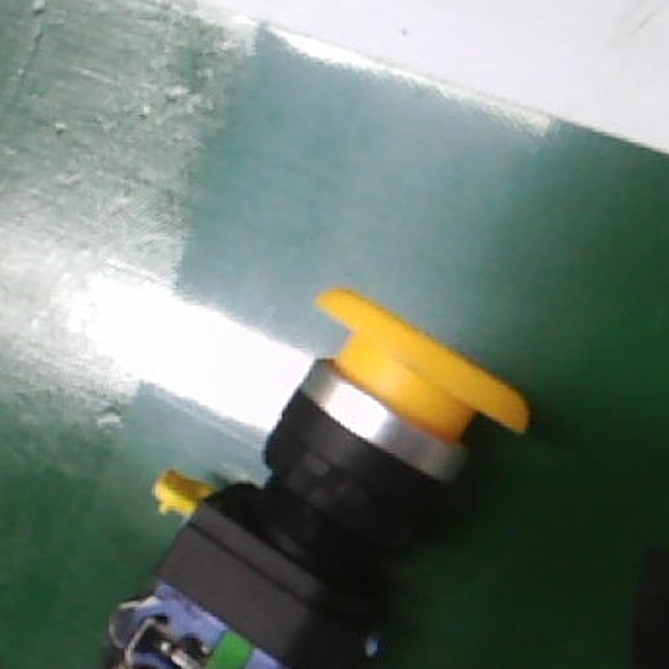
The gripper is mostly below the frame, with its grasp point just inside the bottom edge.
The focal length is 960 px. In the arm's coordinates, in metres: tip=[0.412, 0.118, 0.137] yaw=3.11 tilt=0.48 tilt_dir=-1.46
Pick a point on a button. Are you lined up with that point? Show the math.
Button: at (310, 543)
Going straight down, the gripper lands at: (338, 612)
Gap right in the picture ≈ -0.003 m
Gap up in the picture ≈ 0.010 m
Picture right, in the arm's axes = (cos(yaw), sin(yaw)) = (cos(3.11), sin(3.11)) = (-1.000, 0.032)
Picture up, in the arm's axes = (-sin(yaw), cos(yaw)) = (-0.032, -1.000)
Move = gap right × picture right + gap up × picture up = -0.003 × (-1.000, 0.032) + 0.010 × (-0.032, -1.000) = (0.003, -0.010) m
Goal = tip + move = (0.412, 0.118) + (0.003, -0.010) = (0.415, 0.108) m
Length of the move = √(0.003² + (-0.010)²) = 0.010 m
Lined up (within 0.02 m)? 0.010 < 0.02, so yes
